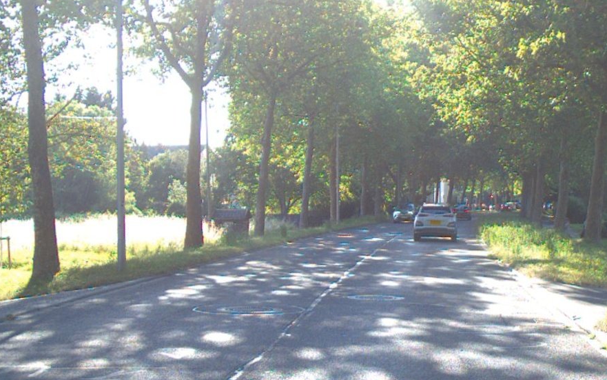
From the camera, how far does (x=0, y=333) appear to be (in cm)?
1352

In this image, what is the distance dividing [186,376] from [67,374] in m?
1.08

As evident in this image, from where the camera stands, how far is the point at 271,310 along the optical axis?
16171 millimetres

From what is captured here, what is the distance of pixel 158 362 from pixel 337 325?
149 inches

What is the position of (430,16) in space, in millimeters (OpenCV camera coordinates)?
(4323, -5628, 37748)

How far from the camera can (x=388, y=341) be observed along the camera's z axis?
12.6 meters

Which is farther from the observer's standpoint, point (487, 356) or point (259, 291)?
point (259, 291)

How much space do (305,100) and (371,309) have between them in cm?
4305

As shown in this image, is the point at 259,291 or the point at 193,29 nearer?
the point at 259,291

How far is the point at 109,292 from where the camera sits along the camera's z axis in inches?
772

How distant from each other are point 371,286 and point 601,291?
4.29m

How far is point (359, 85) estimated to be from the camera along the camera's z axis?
6404cm

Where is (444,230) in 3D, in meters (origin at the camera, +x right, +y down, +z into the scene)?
(5.76, 1.55, 45.21)

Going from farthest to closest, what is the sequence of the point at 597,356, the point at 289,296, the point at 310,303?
the point at 289,296
the point at 310,303
the point at 597,356

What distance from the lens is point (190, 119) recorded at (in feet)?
124

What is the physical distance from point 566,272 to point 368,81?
36974 millimetres

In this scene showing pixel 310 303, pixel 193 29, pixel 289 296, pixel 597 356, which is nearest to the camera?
pixel 597 356

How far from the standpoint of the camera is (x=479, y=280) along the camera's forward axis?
74.5 ft

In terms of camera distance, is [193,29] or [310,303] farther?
[193,29]

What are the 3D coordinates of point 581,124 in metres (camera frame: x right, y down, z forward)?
(12.96, -2.92, 50.92)

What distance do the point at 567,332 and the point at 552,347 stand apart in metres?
1.77

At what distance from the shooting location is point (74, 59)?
32.7 meters

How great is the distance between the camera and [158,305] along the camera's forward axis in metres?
17.1
